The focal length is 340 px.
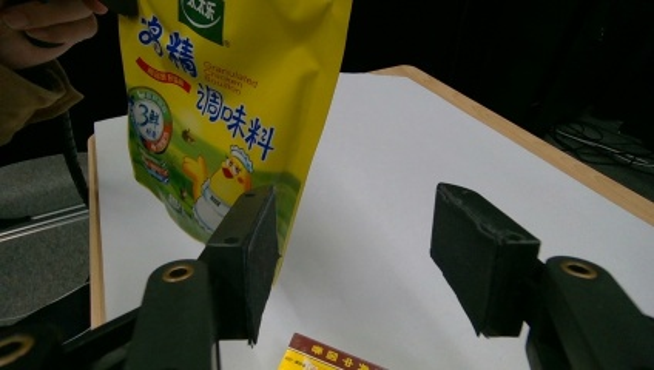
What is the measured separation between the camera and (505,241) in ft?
0.224

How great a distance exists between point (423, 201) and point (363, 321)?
0.521ft

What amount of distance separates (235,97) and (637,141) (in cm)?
225.5

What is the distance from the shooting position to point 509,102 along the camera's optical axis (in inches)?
59.50

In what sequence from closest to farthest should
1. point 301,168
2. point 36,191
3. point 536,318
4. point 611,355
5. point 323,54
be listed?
1. point 611,355
2. point 536,318
3. point 323,54
4. point 301,168
5. point 36,191

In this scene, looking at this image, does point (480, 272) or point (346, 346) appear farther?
point (346, 346)

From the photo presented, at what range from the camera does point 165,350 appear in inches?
1.90

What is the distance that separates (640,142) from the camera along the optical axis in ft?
5.569

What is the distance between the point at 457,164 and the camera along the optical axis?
420 millimetres

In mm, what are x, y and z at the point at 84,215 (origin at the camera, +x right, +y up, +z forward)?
(-899, -112, 1234)

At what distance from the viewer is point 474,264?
0.078 m

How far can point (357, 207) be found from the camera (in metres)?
0.360

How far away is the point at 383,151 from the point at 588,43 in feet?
4.386

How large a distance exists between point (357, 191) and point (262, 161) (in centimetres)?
22.0

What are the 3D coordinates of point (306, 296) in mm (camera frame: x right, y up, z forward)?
(-17, -94, 280)

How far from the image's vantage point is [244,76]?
0.519ft

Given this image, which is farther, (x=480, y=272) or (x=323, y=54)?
(x=323, y=54)
